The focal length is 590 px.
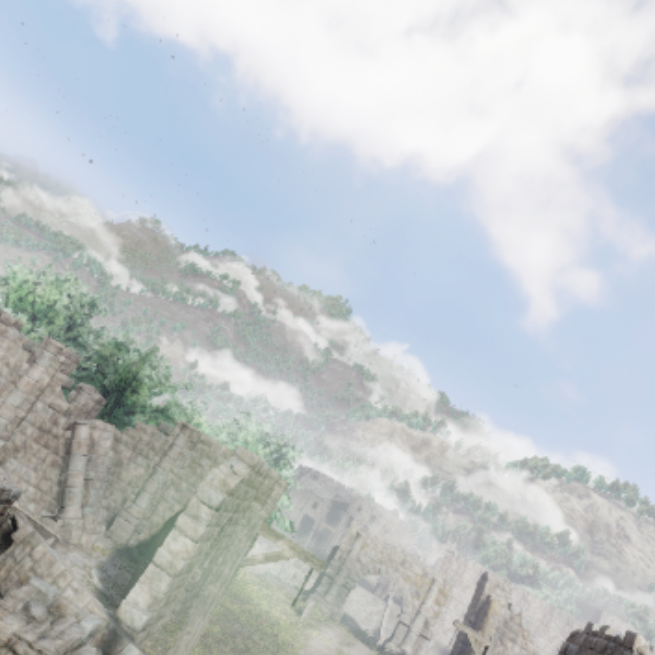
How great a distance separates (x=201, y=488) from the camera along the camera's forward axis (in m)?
15.8

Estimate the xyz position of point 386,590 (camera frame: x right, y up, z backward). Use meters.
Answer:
(6.56, -30.04, -67.38)

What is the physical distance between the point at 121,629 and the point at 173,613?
5.55 metres

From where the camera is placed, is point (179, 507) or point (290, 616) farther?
point (290, 616)

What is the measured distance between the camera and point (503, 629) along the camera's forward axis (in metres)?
30.1

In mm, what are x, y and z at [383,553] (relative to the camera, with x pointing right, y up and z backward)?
(3650, -15368, -40119)

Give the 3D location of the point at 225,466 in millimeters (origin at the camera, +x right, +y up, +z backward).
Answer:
(-3034, -4114, -17229)

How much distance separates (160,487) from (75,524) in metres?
6.00

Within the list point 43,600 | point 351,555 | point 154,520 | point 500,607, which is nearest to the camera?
point 43,600

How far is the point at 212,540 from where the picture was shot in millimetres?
17614

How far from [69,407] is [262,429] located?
13.4 metres

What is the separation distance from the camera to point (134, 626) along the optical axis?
14042 millimetres

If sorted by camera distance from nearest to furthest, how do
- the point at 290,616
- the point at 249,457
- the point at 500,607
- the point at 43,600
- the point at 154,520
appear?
the point at 43,600, the point at 249,457, the point at 154,520, the point at 500,607, the point at 290,616

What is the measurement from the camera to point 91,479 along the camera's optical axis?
2249 centimetres

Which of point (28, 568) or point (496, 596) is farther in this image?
point (496, 596)

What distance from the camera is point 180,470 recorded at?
27796mm

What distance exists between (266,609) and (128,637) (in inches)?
684

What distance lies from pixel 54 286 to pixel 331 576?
2749 cm

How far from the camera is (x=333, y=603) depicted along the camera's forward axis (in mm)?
39042

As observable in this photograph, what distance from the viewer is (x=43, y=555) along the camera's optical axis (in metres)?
13.7

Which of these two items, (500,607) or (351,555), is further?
(351,555)

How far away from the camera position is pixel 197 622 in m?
9.41

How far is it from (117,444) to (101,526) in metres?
5.75
